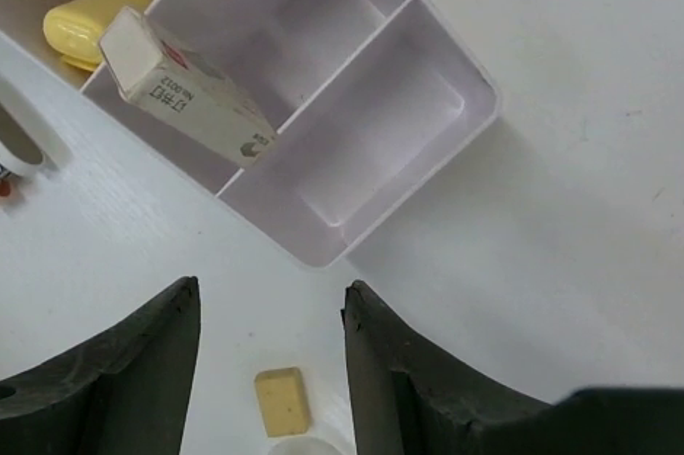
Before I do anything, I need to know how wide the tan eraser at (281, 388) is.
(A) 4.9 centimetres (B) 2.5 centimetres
B
